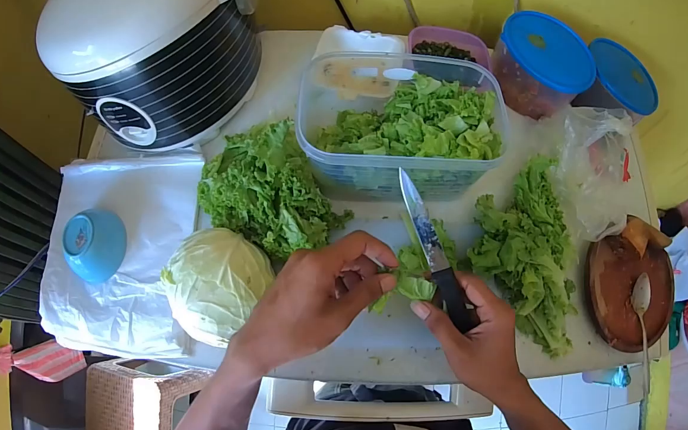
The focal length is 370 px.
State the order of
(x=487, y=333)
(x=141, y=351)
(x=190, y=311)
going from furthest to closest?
(x=141, y=351)
(x=190, y=311)
(x=487, y=333)

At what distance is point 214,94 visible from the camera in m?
0.395

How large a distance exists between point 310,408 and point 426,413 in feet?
0.455

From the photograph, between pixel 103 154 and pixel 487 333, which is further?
pixel 103 154

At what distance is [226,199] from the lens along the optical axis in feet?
1.197

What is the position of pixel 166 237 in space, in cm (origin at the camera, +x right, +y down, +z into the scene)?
(-22.1, 2.6, 41.7)

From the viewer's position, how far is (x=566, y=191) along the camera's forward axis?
0.370 metres

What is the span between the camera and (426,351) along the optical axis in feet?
1.270

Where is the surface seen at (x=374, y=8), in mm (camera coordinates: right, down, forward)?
(52, -366, 570)

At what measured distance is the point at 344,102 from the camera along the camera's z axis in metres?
0.450

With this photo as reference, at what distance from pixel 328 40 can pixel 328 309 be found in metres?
0.392

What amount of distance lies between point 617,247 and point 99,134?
2.556 ft

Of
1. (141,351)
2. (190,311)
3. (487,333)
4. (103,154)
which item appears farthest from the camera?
(103,154)

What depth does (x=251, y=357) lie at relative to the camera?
9.98 inches

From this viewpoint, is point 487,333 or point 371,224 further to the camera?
point 371,224

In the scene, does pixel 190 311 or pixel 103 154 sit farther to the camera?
pixel 103 154

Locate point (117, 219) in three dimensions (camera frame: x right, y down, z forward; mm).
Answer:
(-303, 3, 422)

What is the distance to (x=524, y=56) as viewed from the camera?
41.3cm

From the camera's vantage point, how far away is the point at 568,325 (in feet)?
1.287

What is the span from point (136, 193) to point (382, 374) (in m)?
0.384

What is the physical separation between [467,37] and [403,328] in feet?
1.337

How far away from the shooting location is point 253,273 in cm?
34.1

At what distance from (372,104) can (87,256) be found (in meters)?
0.424
